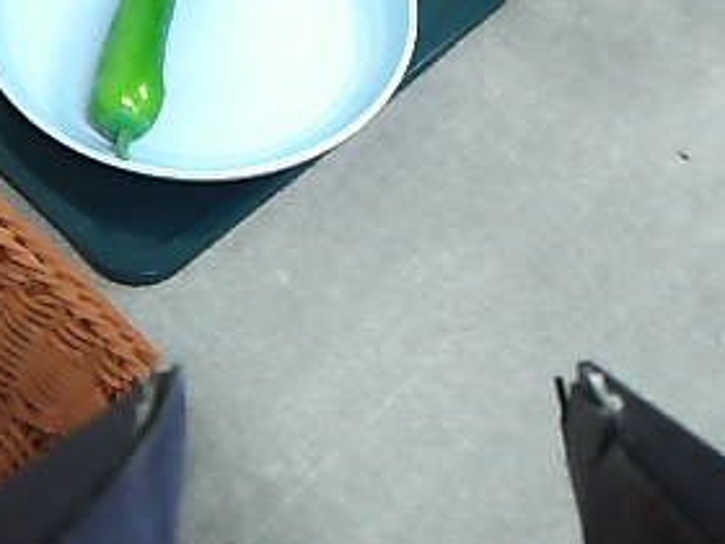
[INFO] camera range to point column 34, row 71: 53.0 centimeters
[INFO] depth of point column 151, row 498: 11.5 centimeters
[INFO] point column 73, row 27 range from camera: 54.6 centimeters
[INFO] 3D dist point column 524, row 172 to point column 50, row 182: 21.3 centimeters
